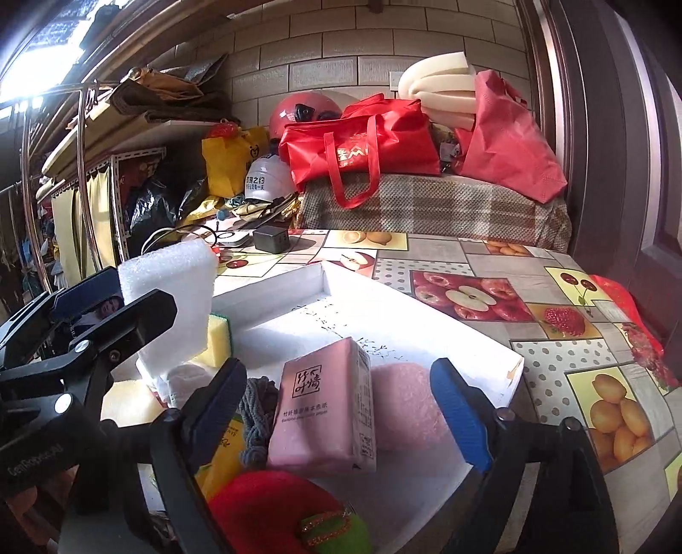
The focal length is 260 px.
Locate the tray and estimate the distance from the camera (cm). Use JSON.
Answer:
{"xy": [425, 310], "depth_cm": 22.2}

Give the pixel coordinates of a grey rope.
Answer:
(256,414)

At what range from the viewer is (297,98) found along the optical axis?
0.66 meters

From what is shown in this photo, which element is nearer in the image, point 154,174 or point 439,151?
point 439,151

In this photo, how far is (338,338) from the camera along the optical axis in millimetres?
256

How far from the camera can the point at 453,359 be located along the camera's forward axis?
0.20 m

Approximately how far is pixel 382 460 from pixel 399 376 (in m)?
0.06

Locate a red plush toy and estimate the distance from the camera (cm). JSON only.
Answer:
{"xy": [277, 507], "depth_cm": 7.5}

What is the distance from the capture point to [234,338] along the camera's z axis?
0.25 meters

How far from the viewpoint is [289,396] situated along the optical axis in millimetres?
136

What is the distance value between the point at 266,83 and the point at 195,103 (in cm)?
30.3

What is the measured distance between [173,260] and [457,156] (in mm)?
777

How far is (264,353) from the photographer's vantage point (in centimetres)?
23.5

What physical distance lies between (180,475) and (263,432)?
3.32 inches

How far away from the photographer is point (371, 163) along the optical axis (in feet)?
1.79

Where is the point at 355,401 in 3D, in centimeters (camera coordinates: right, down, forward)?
(0.9, 5.6, 12.2)

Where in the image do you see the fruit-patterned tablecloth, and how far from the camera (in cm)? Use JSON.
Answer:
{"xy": [554, 298], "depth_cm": 29.7}

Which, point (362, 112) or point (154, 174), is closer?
point (362, 112)

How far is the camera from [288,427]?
0.12 m

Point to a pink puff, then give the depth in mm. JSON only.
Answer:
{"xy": [405, 405], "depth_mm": 136}

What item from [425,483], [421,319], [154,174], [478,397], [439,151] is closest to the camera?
[478,397]

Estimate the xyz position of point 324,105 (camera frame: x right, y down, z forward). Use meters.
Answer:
(-0.041, -0.574, 0.673)

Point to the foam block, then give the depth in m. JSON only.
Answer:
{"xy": [188, 323], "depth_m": 0.143}
